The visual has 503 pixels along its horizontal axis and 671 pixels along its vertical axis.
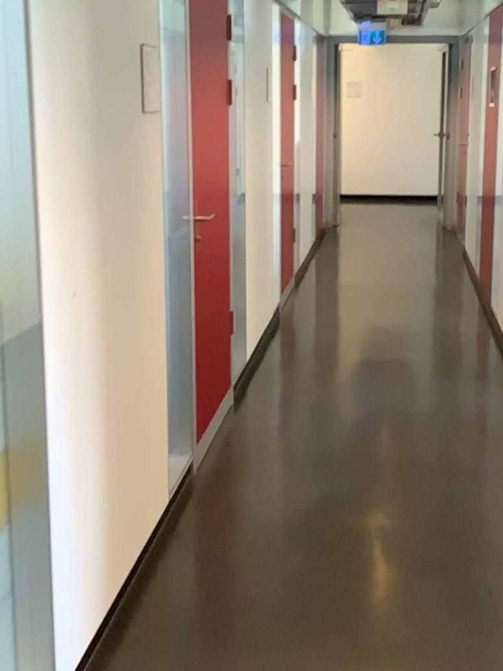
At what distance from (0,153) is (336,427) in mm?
2940

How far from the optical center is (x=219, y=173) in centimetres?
439

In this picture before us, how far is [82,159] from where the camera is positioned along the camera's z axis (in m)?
2.78

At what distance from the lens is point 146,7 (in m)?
3.06

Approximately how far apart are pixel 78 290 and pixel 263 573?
3.99ft

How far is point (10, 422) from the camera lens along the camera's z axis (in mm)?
2421

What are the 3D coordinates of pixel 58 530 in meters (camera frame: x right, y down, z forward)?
(-0.49, 0.49, 2.73)

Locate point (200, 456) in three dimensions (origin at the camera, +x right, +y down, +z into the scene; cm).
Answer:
(-21, 51, 443)

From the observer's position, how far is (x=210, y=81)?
4.19 meters

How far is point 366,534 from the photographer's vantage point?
12.2ft

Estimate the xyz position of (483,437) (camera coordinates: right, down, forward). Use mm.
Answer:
(1042, 456, 4662)

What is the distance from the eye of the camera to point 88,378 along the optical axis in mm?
2891

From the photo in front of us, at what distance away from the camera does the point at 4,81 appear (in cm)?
219

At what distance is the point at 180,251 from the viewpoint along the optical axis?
401cm
